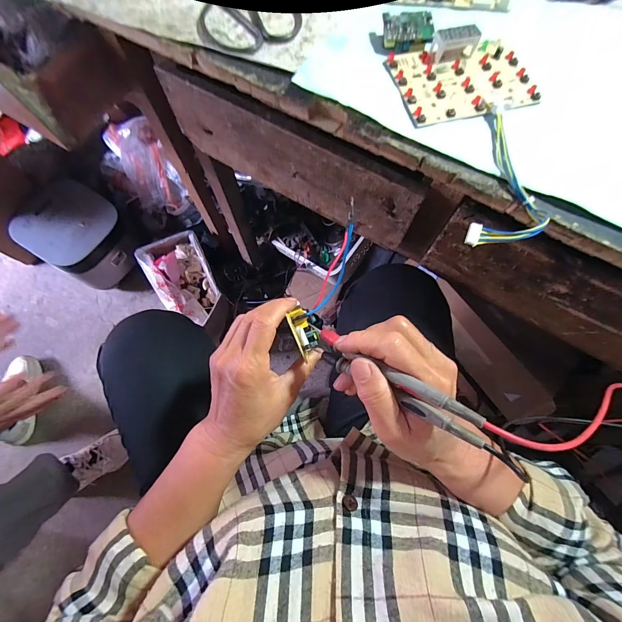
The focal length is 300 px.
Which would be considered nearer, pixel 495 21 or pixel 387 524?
pixel 387 524

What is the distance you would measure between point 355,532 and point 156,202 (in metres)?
1.101

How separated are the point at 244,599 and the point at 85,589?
16.0 cm

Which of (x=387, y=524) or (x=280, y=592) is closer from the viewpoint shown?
(x=280, y=592)

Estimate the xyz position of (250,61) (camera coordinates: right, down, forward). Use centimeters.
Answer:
(-6.1, -25.2, 30.7)

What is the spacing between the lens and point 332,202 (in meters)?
0.445

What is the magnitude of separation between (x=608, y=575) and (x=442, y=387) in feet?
0.658

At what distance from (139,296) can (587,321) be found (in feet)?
3.976

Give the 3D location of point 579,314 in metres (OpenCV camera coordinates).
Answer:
(0.326, 0.004, 0.370)

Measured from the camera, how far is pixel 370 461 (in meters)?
0.286

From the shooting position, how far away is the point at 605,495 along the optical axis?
21.78 inches

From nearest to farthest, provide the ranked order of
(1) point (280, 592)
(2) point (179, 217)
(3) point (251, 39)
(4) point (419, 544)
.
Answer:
(1) point (280, 592)
(4) point (419, 544)
(3) point (251, 39)
(2) point (179, 217)

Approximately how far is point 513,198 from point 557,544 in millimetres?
287

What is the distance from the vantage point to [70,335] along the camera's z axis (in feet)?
3.552

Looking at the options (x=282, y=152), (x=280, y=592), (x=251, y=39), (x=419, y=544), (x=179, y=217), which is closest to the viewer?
(x=280, y=592)

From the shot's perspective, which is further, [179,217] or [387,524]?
[179,217]

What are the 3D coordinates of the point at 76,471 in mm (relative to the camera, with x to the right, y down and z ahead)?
(-634, 434, 821)

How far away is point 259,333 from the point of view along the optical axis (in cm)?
24.9

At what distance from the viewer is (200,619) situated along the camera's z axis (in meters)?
0.171

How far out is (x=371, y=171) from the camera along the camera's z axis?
359mm

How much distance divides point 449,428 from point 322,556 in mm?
129

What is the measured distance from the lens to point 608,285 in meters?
0.322

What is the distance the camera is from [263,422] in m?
0.265
